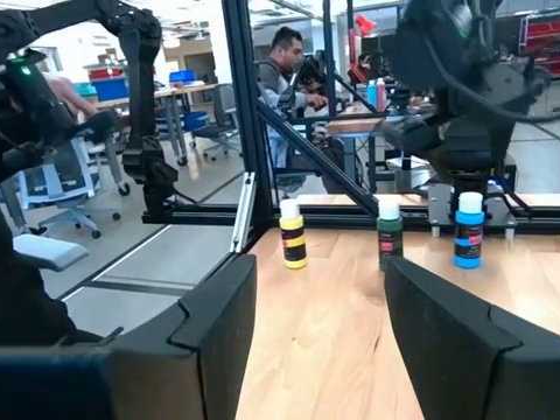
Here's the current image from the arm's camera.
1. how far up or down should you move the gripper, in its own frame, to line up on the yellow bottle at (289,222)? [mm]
Move the gripper 154 mm down.
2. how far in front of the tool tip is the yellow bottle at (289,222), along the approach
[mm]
401 mm.
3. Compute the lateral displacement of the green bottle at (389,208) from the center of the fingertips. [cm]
Something like 11.9 cm right.
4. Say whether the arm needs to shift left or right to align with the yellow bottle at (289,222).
Confirmed: left.
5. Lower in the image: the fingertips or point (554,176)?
In the image, the fingertips appear lower than point (554,176).
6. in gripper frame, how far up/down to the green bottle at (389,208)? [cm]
Move the gripper 12.1 cm down.
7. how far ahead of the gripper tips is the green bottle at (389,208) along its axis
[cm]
About 37.1 cm.
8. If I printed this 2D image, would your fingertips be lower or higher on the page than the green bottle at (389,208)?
The fingertips are lower in the 2D image.
